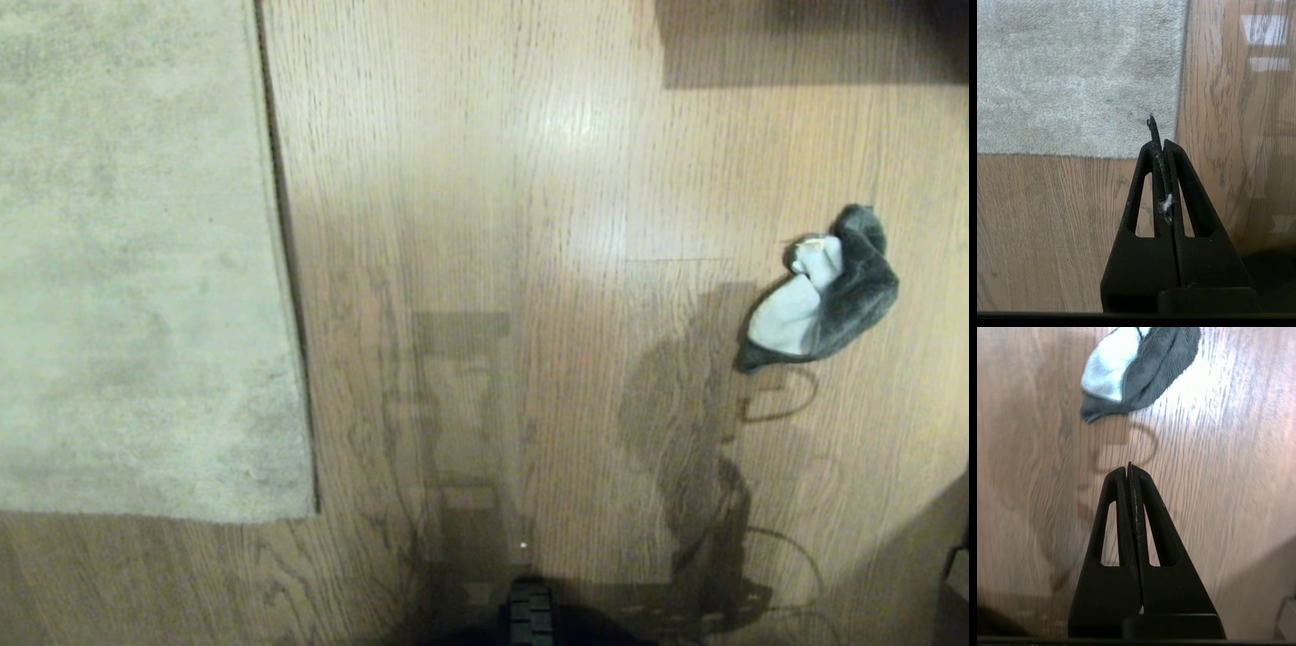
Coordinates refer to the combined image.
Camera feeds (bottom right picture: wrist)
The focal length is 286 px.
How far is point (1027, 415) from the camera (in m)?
0.405
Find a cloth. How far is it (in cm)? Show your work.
Location: (1136, 369)
Opposite edges: (1082, 375), (1180, 375)
Span in pixels = 1180 - 1082 = 98 px
True span: about 11.9 cm
Distance = focal length * true span / span in pixels = 286 * 11.9 / 98 = 34.7 cm
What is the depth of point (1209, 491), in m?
0.427
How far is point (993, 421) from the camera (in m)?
0.412
